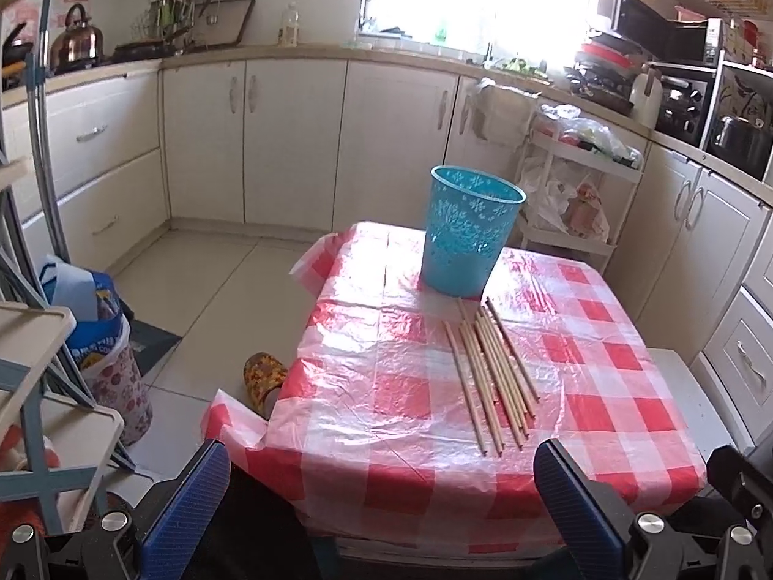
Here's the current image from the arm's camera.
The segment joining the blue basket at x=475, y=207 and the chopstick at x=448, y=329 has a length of 15.4 cm.
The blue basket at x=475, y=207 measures 10.6 cm across.
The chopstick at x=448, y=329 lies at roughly 46.1 cm from the camera.
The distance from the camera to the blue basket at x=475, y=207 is 43.1 cm.
